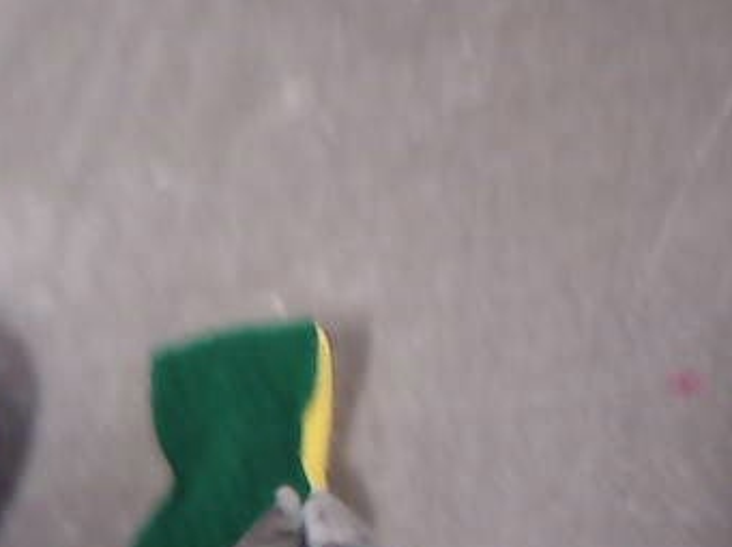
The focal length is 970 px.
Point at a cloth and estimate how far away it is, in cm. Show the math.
Pixel: (228, 447)
Edge pixels: (167, 462), (327, 486)
Size in pixels = √((327 − 167)² + (486 − 462)²) = 162 px
True size ≈ 5.6 cm
Depth = focal length × true size ÷ size in pixels = 970 × 5.6 ÷ 162 = 33.5 cm
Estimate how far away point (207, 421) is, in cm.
33.2
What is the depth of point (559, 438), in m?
0.315
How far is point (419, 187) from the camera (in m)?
0.400
